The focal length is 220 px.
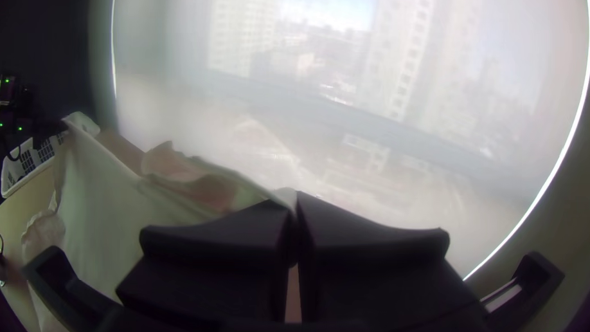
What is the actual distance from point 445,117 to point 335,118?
0.896 ft

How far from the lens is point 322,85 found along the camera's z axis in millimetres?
493

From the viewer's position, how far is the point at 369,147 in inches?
20.91

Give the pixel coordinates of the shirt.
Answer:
(116, 204)

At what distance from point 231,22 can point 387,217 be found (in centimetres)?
71.1

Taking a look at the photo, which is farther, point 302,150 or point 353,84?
point 302,150

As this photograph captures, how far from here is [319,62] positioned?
0.465 m

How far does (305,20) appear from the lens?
42.0 cm

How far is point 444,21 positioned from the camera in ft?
1.008

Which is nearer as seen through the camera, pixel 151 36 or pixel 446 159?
pixel 446 159

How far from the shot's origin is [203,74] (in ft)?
1.924

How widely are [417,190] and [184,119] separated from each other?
0.778 m

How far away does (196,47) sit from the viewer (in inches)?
21.44

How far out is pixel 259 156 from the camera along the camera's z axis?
2.169 feet

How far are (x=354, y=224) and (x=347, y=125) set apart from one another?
49.6 centimetres

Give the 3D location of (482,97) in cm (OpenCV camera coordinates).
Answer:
(43.1, -13.9, 34.9)

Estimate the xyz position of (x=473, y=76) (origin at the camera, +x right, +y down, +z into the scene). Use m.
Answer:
(0.396, -0.182, 0.338)
